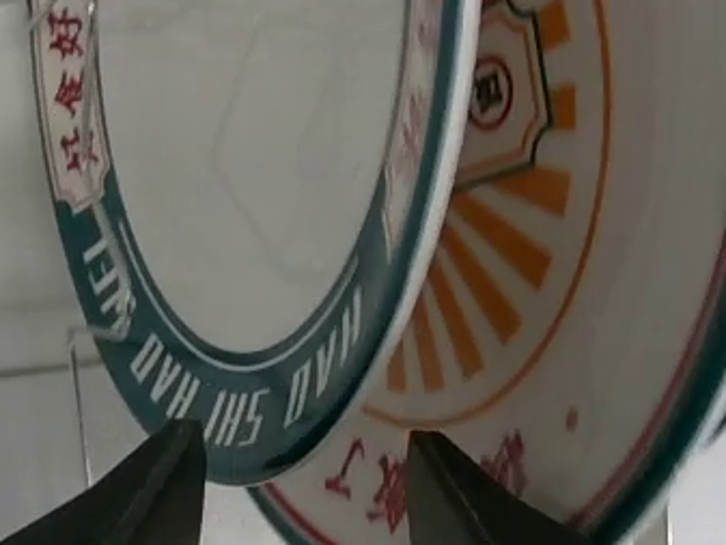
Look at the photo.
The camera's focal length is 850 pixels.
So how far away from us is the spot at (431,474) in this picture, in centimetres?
12.6 cm

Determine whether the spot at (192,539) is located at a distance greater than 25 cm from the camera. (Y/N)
N

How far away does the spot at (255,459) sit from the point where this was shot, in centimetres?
16.5 cm

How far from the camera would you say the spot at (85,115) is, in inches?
9.4 in

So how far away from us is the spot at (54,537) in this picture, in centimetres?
9.1 cm

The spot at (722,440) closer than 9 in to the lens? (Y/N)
N

